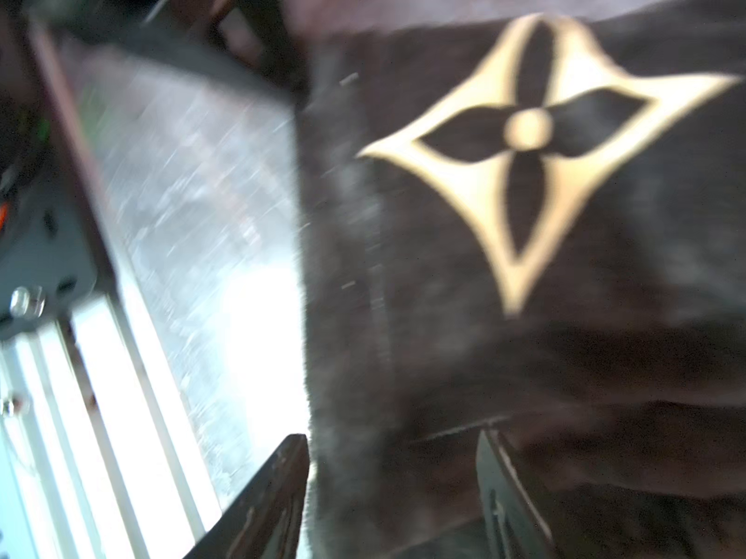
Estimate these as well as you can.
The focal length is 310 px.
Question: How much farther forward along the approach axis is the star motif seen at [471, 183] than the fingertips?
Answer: Close to 9.2 cm.

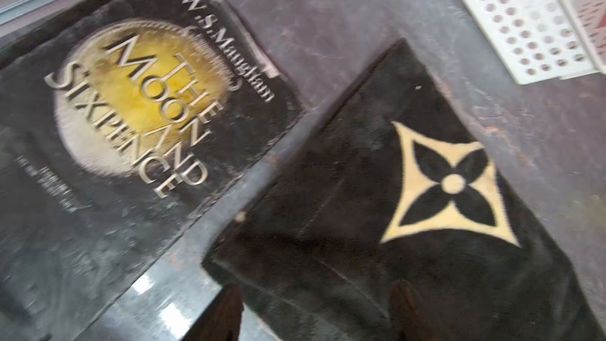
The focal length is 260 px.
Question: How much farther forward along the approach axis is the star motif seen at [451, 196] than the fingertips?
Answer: Close to 14.3 cm.

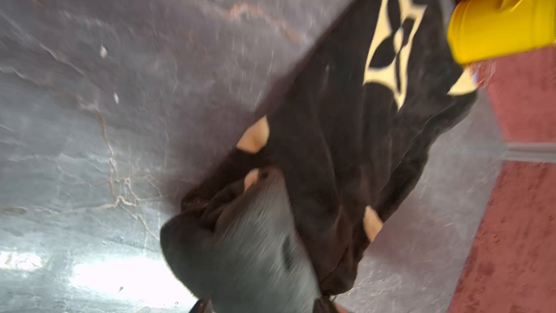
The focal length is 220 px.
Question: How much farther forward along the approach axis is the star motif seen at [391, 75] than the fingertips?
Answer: Close to 26.6 cm.

